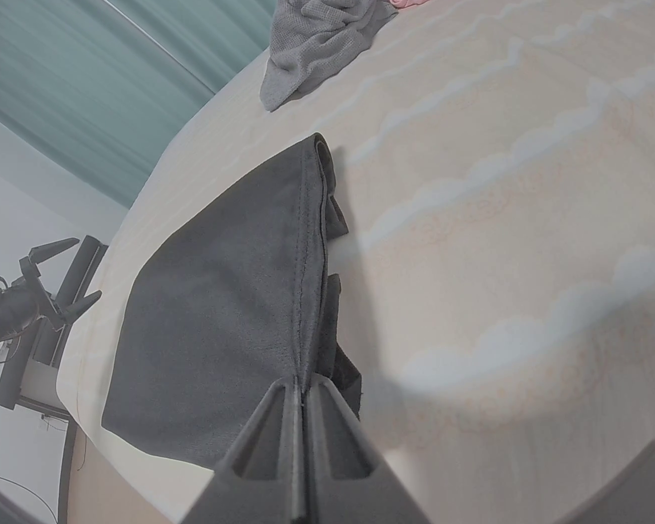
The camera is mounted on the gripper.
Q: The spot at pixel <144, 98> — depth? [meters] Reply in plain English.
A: From the lens, the spot at pixel <144, 98> is about 1.277 m away.
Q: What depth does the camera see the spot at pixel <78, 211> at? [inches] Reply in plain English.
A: From the lens, the spot at pixel <78, 211> is about 66.1 in away.
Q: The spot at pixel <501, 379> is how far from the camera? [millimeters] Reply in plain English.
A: The z-distance from the camera to the spot at pixel <501, 379> is 78 mm.
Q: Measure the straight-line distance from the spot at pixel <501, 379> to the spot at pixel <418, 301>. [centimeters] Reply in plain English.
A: The actual distance between the spot at pixel <501, 379> and the spot at pixel <418, 301> is close to 4.5 cm.
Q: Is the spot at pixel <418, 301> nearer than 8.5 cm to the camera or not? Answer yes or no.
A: No.
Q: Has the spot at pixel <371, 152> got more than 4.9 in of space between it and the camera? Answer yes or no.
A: Yes.
